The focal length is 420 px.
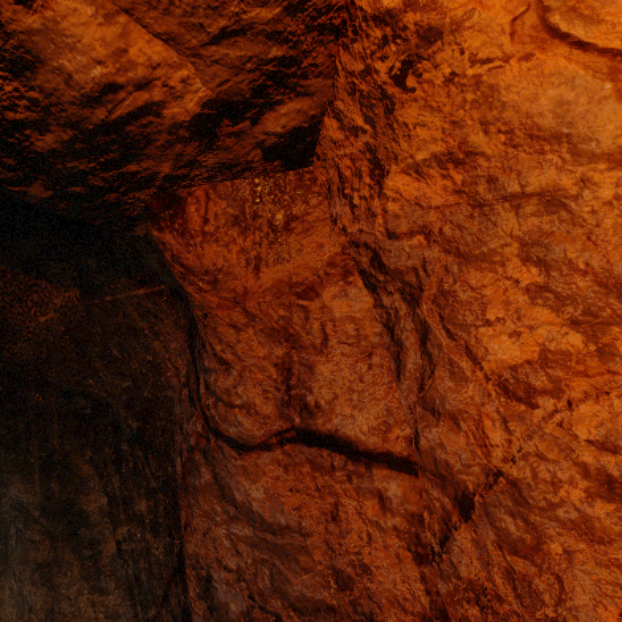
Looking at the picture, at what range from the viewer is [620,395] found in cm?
101

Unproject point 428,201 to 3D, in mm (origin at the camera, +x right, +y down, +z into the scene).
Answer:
(402, -371, 1423)

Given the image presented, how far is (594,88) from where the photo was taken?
3.47 ft

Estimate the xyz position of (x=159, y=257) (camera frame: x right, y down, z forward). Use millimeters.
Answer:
(-764, -271, 2216)

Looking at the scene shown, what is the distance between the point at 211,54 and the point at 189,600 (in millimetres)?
2410

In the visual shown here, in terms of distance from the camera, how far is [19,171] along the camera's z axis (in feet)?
4.93

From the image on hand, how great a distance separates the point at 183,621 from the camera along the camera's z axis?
7.33 ft

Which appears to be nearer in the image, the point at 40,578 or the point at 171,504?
the point at 171,504

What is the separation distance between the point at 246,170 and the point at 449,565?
63.3 inches

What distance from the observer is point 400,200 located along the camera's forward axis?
4.86 ft

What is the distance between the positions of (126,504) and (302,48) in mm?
2641

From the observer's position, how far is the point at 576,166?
1097 mm

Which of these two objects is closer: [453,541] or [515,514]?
[515,514]

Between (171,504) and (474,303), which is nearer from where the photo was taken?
(474,303)

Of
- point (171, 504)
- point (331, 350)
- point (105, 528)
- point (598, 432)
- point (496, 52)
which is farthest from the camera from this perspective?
point (105, 528)

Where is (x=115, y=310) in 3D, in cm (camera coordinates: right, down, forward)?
(-112, 0, 254)

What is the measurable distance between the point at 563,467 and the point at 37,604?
3.30 meters

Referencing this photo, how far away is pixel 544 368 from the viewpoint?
1134mm

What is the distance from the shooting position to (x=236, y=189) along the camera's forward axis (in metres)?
1.79

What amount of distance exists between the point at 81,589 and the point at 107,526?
0.44 metres

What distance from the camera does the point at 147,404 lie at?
101 inches

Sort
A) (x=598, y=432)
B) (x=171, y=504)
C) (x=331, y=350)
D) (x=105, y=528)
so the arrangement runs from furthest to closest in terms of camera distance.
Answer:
(x=105, y=528), (x=171, y=504), (x=331, y=350), (x=598, y=432)

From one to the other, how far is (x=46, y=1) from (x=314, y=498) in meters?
1.74
